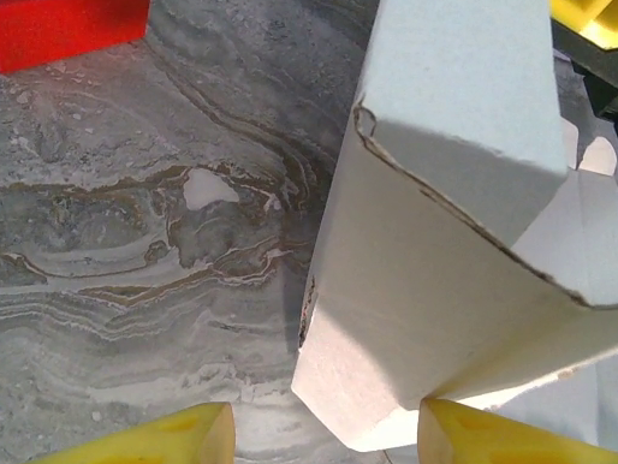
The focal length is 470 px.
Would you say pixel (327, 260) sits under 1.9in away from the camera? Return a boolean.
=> False
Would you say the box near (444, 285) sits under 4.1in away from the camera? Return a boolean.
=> True
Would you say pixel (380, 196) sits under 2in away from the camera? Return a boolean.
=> False
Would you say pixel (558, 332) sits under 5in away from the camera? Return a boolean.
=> True
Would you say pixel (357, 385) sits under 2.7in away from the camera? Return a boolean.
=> False
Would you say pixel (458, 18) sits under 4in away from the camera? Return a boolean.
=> True
